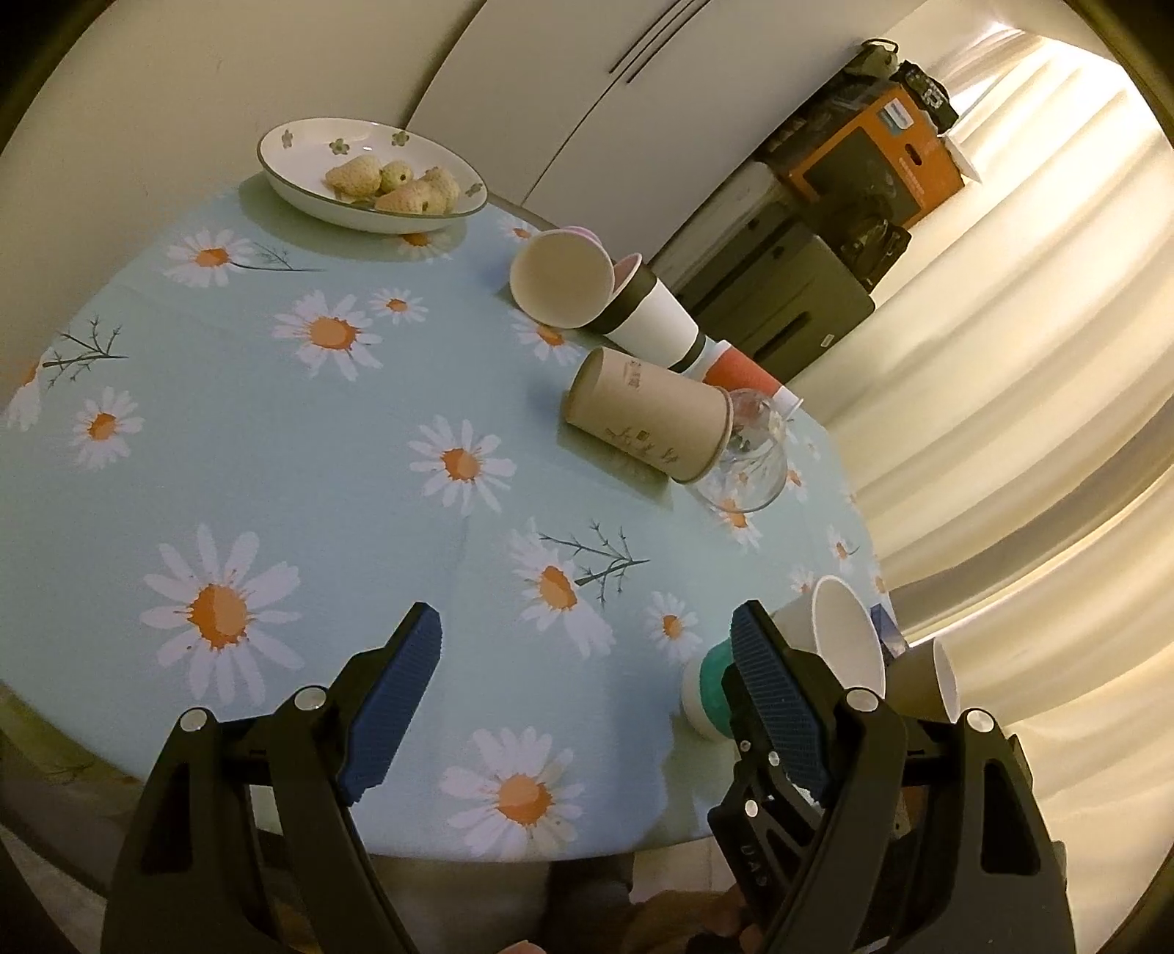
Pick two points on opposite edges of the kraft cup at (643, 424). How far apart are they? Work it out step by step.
Physical size ≈ 5.5 cm
Opposite edges: (628, 453), (671, 372)
Apparent size = √((671 − 628)² + (453 − 372)²) = 92 px
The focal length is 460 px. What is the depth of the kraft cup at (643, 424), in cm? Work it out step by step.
Depth = focal length × physical size ÷ apparent size = 460 × 5.5 ÷ 92 = 27.5 cm
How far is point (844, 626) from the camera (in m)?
0.193
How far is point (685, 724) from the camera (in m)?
0.213
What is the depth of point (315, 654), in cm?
13.4
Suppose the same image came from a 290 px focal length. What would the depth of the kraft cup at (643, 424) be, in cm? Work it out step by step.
Depth = focal length × physical size ÷ apparent size = 290 × 5.5 ÷ 92 = 17.3 cm
